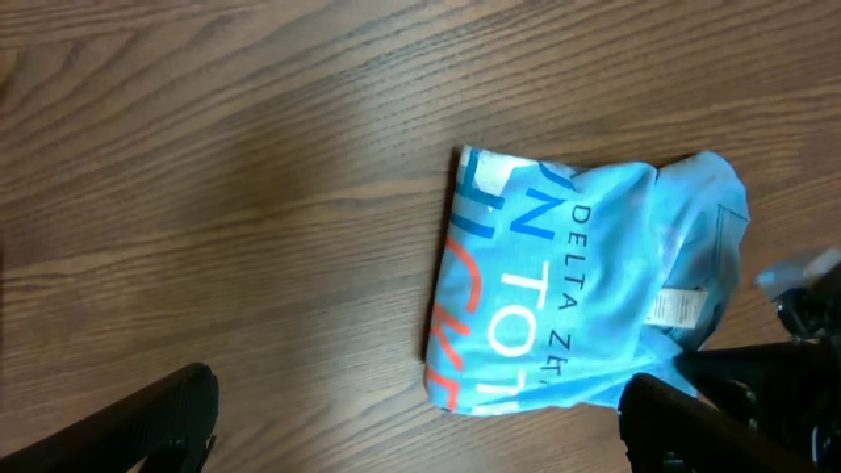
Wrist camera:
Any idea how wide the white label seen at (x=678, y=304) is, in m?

0.028 meters

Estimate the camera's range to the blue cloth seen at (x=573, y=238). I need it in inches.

11.9 inches

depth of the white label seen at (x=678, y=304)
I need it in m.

0.319 meters

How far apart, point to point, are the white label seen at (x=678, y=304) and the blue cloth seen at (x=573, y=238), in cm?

10.1 centimeters

